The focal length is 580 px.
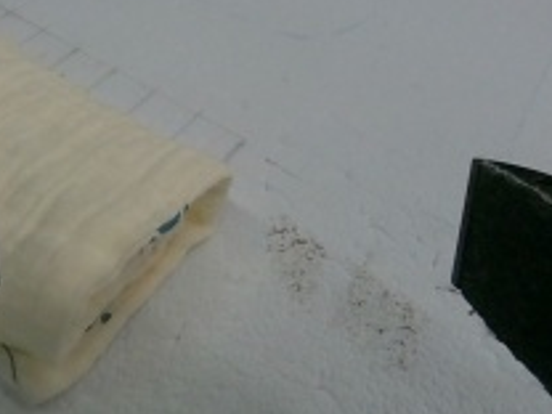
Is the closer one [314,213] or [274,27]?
[314,213]

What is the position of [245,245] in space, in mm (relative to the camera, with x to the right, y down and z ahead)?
(-10, 11, 174)

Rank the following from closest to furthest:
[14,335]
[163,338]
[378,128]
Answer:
1. [14,335]
2. [163,338]
3. [378,128]

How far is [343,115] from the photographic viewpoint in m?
0.216

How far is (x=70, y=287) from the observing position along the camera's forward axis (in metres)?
0.127

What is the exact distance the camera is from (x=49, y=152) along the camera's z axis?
14.8cm

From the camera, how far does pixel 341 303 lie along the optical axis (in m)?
0.169

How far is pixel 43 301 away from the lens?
0.413 ft

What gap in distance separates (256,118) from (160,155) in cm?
5.9

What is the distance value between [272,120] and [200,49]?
0.047 metres

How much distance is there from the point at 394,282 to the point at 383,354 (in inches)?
0.90

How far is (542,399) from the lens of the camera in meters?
0.164

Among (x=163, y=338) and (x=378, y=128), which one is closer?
(x=163, y=338)

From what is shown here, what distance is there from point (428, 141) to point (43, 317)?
0.146m

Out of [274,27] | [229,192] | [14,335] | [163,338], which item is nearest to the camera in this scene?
[14,335]

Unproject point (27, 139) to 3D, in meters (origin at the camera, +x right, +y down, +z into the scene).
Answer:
(-0.068, -0.019, 0.150)

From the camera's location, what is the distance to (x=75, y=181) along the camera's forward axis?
0.144m

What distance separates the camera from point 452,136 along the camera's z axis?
0.717 feet

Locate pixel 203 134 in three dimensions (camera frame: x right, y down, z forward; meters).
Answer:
(-0.026, -0.025, 0.198)

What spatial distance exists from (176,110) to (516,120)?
124mm

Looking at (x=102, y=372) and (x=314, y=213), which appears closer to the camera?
(x=102, y=372)

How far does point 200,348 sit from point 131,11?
15.1 centimetres

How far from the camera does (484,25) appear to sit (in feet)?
0.870
